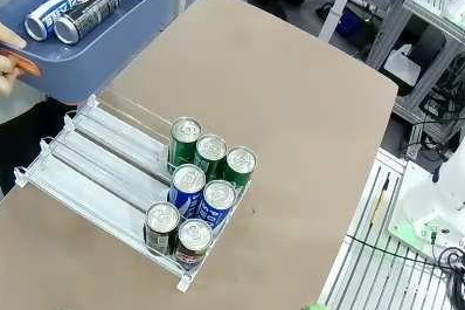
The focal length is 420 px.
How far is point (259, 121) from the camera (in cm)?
90.1
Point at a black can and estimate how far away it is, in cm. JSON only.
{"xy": [77, 22], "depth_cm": 60.5}
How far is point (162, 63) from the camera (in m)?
0.948
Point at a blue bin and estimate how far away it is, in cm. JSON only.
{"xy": [67, 73], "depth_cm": 53.5}
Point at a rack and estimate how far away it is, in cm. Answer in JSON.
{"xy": [103, 166], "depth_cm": 79.5}
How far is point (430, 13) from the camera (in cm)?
155.9
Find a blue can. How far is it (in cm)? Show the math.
Pixel: (220, 193)
Edge pixels: (203, 196), (229, 210)
Size in pixels = √((229 - 203)² + (210 - 196)²) = 30 px
Actual size ≈ 4.5 cm
Depth = focal length · actual size / size in pixels = 420 · 4.5 / 30 = 63.0 cm
